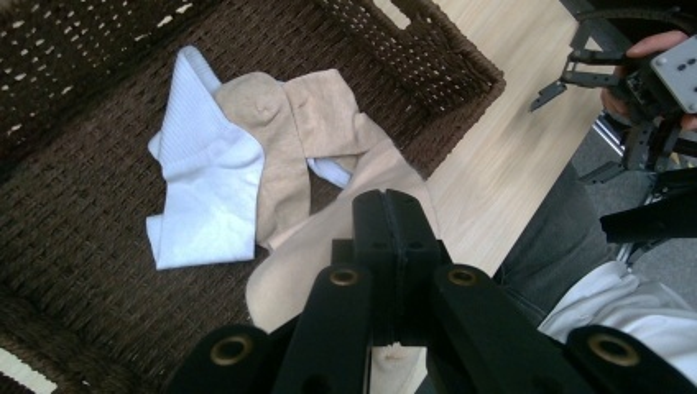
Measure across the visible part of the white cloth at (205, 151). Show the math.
Actual span: about 18.1 cm
Endpoints: (203, 262), (208, 64)
Span in the image = sqrt((208 - 203)^2 + (262 - 64)^2) = 198 px
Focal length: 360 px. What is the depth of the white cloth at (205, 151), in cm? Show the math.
Distance = focal length * actual span / span in the image = 360 * 18.1 / 198 = 32.9 cm
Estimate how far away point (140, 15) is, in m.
0.29
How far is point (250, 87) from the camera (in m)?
0.32
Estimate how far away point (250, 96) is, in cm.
31.5
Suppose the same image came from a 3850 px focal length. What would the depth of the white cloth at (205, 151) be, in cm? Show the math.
Distance = focal length * actual span / span in the image = 3850 * 18.1 / 198 = 351.9 cm
